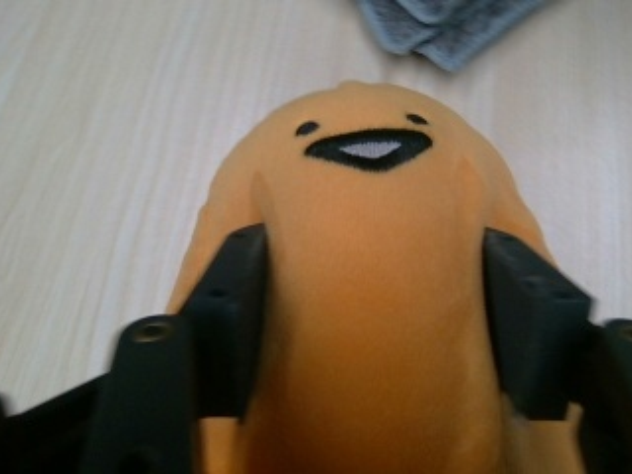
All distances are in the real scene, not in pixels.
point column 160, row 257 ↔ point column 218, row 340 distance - 15 cm
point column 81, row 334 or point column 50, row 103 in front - point column 81, row 334
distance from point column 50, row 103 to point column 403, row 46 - 21 cm
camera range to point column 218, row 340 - 7 cm
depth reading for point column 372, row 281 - 9 cm
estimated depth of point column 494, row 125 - 20 cm
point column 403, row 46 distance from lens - 21 cm
